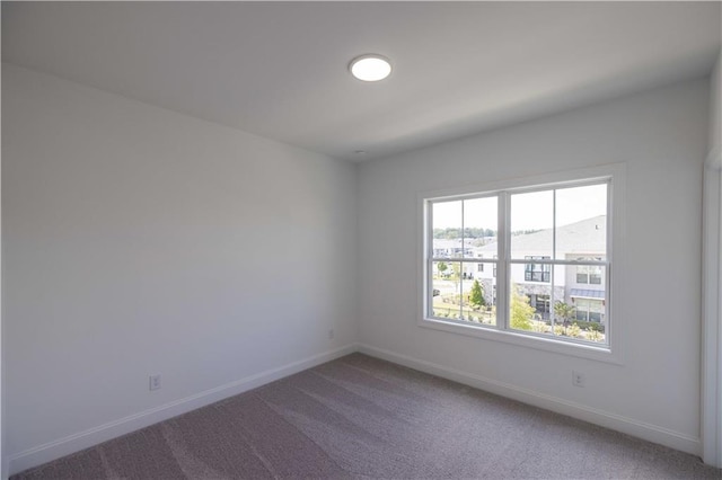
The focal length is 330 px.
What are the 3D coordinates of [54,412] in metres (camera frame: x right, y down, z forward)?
(-2.07, 1.17, 2.22)

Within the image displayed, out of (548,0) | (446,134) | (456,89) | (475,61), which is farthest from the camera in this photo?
(446,134)

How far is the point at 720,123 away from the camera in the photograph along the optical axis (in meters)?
1.87

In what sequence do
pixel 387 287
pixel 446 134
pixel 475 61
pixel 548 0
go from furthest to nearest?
pixel 387 287 → pixel 446 134 → pixel 475 61 → pixel 548 0

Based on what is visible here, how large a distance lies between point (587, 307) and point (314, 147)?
123 inches

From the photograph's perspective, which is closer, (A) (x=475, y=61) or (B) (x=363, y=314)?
(A) (x=475, y=61)

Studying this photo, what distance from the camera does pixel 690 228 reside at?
2271 millimetres

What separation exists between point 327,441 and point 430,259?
2.20 m

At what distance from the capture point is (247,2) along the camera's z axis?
1556mm

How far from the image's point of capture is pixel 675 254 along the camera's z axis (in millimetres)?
2326

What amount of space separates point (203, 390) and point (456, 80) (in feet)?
10.8

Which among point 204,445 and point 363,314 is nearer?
point 204,445

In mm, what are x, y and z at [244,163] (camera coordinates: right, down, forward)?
(-1162, -758, 3270)

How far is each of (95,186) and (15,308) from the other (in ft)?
3.01

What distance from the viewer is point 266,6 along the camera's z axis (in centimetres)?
158

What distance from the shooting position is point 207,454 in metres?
2.28

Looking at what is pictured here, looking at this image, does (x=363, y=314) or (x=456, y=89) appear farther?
(x=363, y=314)

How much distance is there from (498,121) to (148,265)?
3.25 m

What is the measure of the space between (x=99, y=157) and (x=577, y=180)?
12.4 feet

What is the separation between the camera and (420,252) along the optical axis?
3834mm

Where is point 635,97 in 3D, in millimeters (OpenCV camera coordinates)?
(2073, -1077, 2479)

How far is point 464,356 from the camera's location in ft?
11.3

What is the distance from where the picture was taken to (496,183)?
3.21m
